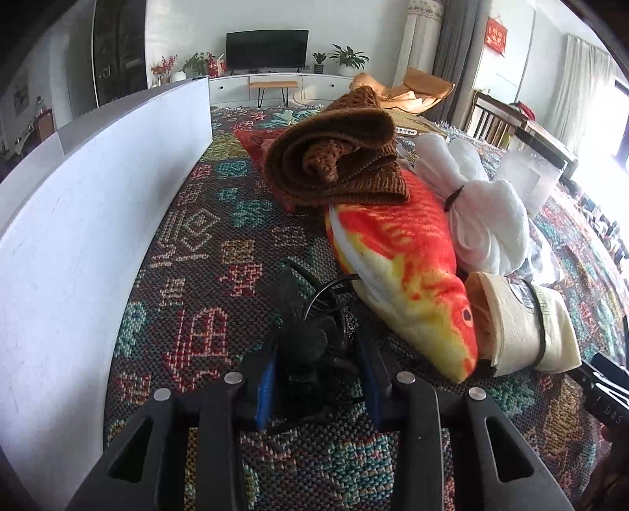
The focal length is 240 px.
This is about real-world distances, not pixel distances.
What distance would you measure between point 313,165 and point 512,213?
0.146 metres

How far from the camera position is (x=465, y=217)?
16.5 centimetres

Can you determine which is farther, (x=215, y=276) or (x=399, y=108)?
(x=399, y=108)

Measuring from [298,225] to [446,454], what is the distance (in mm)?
180

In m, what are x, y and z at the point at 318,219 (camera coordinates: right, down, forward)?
(0.003, -0.028, 0.190)

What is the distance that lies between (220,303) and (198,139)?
0.216 metres

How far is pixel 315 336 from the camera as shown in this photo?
9.5 centimetres

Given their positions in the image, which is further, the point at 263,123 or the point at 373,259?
the point at 263,123

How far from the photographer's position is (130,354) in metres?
0.101

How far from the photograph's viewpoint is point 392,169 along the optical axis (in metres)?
0.138

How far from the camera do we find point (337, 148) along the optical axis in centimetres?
12.4

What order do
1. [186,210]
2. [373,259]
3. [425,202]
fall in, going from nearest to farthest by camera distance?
[373,259] < [425,202] < [186,210]

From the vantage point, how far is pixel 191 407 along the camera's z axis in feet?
0.196

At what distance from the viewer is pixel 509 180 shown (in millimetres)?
219

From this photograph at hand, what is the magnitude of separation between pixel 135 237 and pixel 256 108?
397 mm

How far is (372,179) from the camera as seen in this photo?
136mm

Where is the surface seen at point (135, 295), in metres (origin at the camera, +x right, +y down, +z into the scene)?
(-0.119, 0.025, 0.127)

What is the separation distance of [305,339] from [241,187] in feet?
0.548

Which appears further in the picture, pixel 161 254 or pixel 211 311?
pixel 161 254

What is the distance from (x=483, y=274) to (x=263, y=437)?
15.3 cm

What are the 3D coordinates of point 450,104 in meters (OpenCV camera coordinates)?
(1.390, -1.597, 1.866)

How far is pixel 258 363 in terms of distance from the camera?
8.2 centimetres

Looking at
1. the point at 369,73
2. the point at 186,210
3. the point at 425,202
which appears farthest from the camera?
the point at 369,73
